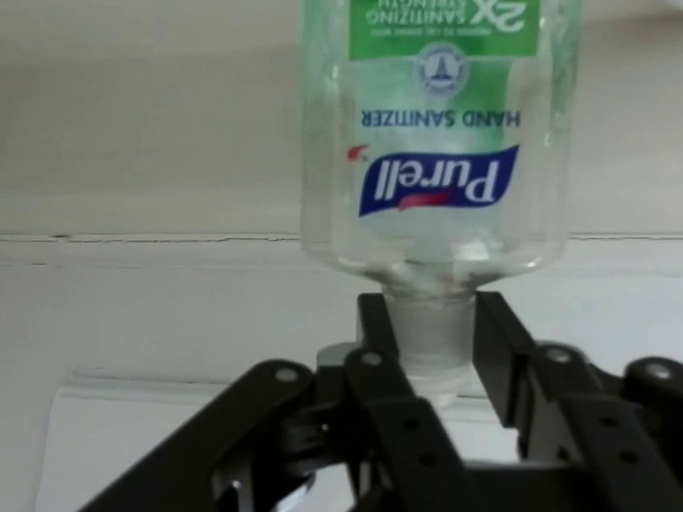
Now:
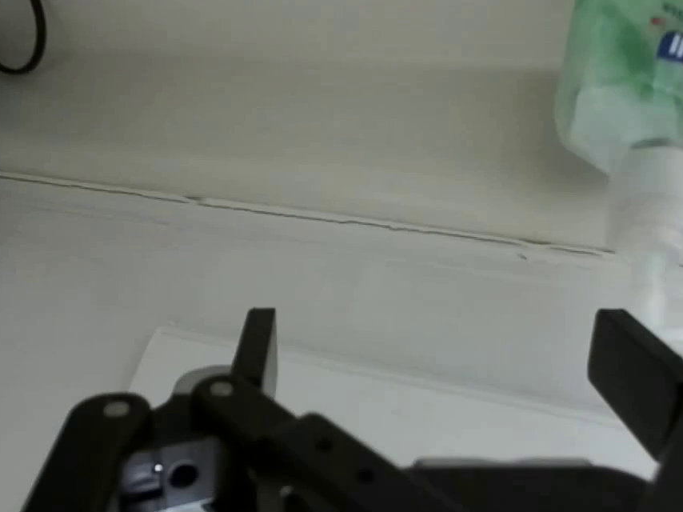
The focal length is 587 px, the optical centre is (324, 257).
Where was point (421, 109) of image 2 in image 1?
[274, 100]
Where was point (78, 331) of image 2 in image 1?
out of view
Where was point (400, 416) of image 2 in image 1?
hidden
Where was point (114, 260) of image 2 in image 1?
out of view
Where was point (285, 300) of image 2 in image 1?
[178, 333]
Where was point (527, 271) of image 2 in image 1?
hidden
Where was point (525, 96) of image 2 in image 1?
hidden
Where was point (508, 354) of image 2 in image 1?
hidden
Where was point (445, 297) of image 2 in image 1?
[333, 304]
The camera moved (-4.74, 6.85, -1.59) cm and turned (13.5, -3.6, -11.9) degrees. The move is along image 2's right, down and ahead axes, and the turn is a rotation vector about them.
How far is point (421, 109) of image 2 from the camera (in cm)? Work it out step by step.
Same point in image 1: (274, 100)
Lens distortion: small
Without the rotation = (274, 100) rotated by (-13.5, 3.6, 11.9) degrees = (330, 238)
Parallax in y = 238 - 109 = 129 px
Pixels from centre = 238 - 257 = -19 px
Depth = (focal length × move down - pixels from centre × move ahead) / parallax = (587 × 6.85 - (-19) × (-1.59)) / 129 = (4020.95 - 30.21) / 129 = 3990.74 / 129 = 30.9 cm
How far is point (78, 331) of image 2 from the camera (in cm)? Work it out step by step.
Same point in image 1: out of view, so can't triangulate
Depth ≈ 31.1 cm
